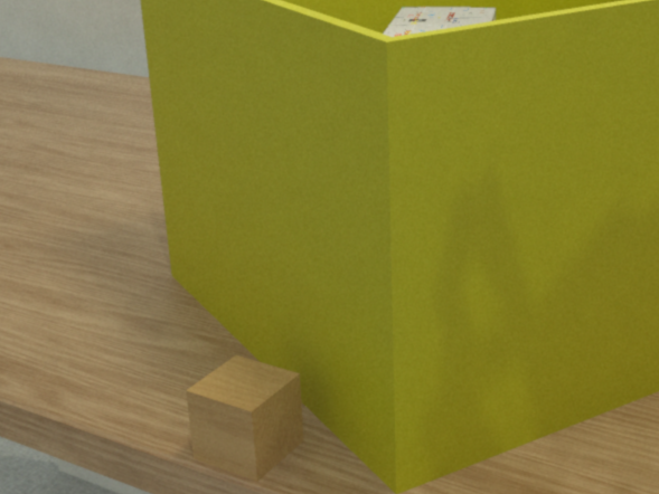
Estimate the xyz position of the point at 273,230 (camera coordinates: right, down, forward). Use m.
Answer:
(-0.030, -0.009, 0.568)

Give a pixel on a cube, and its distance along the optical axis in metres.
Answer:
[245,417], 0.511 metres

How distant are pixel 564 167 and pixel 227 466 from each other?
222mm

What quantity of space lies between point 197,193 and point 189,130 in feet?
0.134

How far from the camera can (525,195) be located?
1.587 ft

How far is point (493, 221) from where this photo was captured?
0.480 meters

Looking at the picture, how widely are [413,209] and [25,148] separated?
0.677 m

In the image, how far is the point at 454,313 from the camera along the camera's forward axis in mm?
487

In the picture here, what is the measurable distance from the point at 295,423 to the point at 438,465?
78 mm

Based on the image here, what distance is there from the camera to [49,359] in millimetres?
648

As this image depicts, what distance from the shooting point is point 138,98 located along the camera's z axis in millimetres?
1191

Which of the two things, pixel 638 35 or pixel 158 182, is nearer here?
pixel 638 35

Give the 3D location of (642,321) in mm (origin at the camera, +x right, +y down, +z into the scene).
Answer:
(166, 40, 554)

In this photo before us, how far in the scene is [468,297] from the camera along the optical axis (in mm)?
488

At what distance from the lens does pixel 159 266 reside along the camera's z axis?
768 mm

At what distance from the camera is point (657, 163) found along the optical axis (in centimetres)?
51.9
